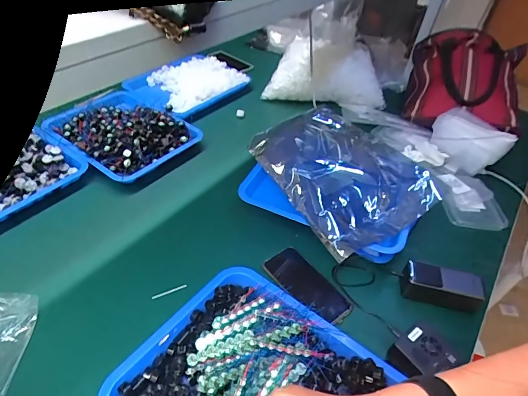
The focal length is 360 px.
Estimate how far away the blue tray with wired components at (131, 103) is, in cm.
86.5
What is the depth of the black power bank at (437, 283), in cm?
63.7
